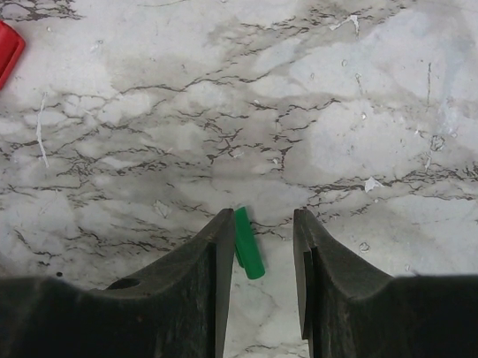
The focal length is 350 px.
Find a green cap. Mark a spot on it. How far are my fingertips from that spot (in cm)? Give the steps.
Where the fingertips would meet: at (263, 215), depth ≈ 14.9 cm
Green cap: at (249, 259), depth ≈ 19.8 cm
Forward = object depth − fingertip depth = 19.8 − 14.9 = 4.9 cm
Right of the fingertips ≈ -1.0 cm
Down from the fingertips ≈ 3.1 cm
Distance = √(forward² + right² + down²) = √(4.9² + (-1.0)² + 3.1²) = 5.9 cm
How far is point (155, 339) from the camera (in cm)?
5.5
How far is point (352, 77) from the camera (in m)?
0.192
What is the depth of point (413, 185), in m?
0.199
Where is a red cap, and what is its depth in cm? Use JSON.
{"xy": [10, 45], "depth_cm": 18.7}
